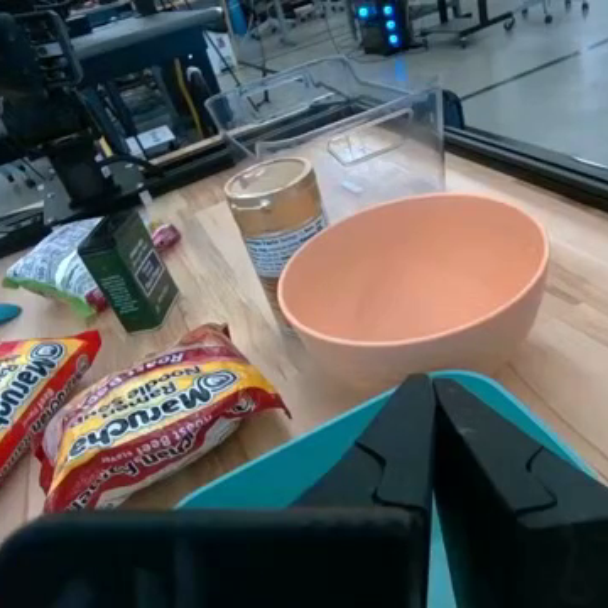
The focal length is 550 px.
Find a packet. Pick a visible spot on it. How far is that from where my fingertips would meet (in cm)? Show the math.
Where the fingertips would meet: pixel (435, 399), depth ≈ 10.9 cm
Packet: pixel (166, 407), depth ≈ 27.6 cm
Ahead = object depth - fingertip depth = 27.6 - 10.9 = 16.7 cm
Right of the fingertips ≈ -12.0 cm
Down from the fingertips ≈ 3.3 cm
Straight-line distance = sqrt(ahead^2 + right^2 + down^2) = sqrt(16.7^2 + (-12.0)^2 + 3.3^2) = 20.8 cm
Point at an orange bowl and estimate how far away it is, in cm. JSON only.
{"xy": [409, 293], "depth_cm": 36.9}
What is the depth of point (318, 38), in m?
5.58
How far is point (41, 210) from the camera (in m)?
0.70
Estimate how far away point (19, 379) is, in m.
0.35
